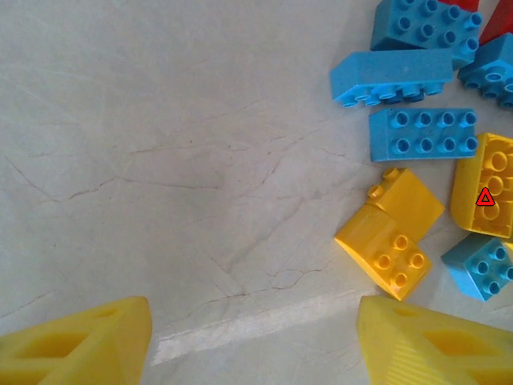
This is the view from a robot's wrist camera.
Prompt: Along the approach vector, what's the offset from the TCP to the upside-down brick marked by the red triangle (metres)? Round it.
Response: 0.11m.

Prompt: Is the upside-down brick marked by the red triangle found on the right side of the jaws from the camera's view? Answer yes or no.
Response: Yes.

